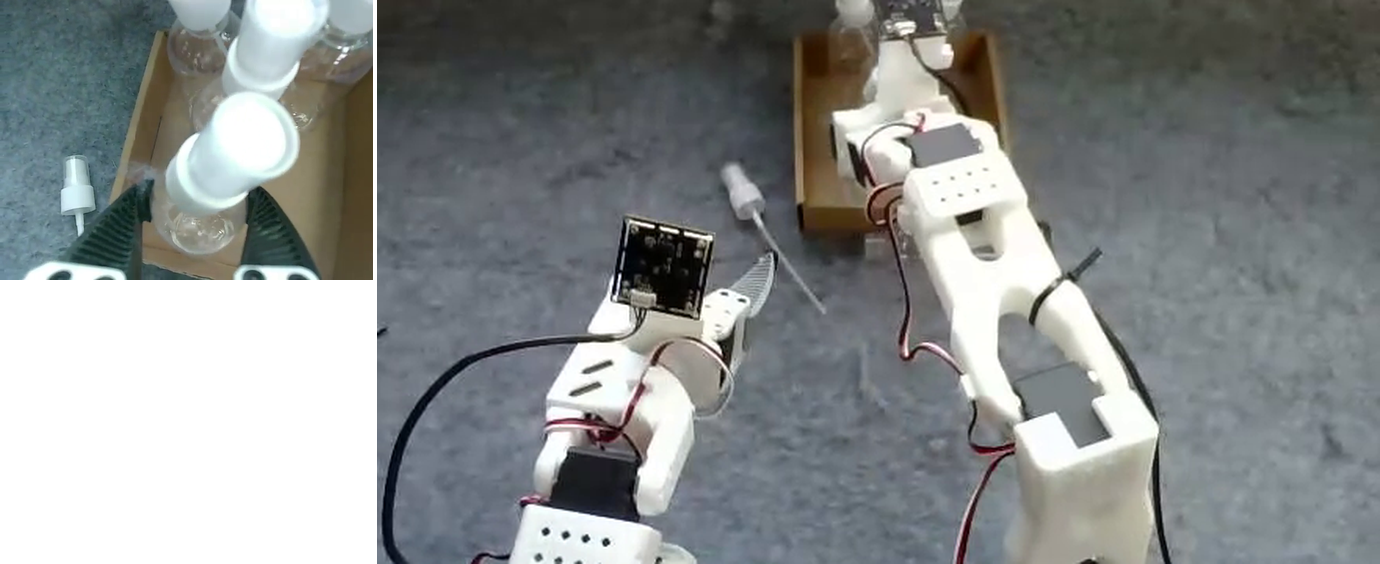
Depth reading at the point at x=202, y=63, in m?
Answer:
0.127 m
hey which is further back, the point at x=326, y=44 or the point at x=123, y=133
Answer:
the point at x=123, y=133
How far back from the lens is the point at x=79, y=140, in m?
Answer:
0.216 m
